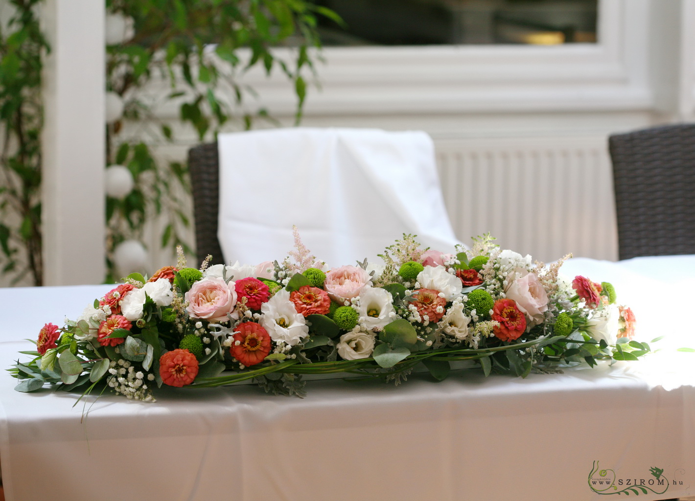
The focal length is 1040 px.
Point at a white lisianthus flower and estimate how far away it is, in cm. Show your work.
Pixel: (283, 320)
Endpoints: (269, 299), (297, 342)
Size in pixels = sqrt((297 - 269)**2 + (342 - 299)**2) = 51 px
Physical size ~ 6.0 cm
Depth = focal length * physical size / size in pixels = 1040 * 6.0 / 51 = 122.4 cm
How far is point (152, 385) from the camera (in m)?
1.22
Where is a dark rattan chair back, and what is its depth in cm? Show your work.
Pixel: (205, 199)
Endpoints: (203, 145), (213, 263)
Size in pixels = sqrt((213 - 203)**2 + (263 - 145)**2) = 118 px
Physical size ~ 25.5 cm
Depth = focal length * physical size / size in pixels = 1040 * 25.5 / 118 = 224.7 cm
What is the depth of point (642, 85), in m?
3.30
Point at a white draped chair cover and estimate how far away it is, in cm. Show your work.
Pixel: (328, 193)
Endpoints: (220, 194), (440, 193)
Size in pixels = sqrt((440 - 220)**2 + (194 - 193)**2) = 220 px
Physical size ~ 48.9 cm
Depth = focal length * physical size / size in pixels = 1040 * 48.9 / 220 = 231.2 cm
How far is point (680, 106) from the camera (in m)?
3.17
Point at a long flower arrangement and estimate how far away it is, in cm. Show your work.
Pixel: (335, 321)
Endpoints: (10, 370), (623, 307)
Size in pixels = sqrt((623 - 10)**2 + (370 - 307)**2) = 616 px
Physical size ~ 73.0 cm
Depth = focal length * physical size / size in pixels = 1040 * 73.0 / 616 = 123.2 cm
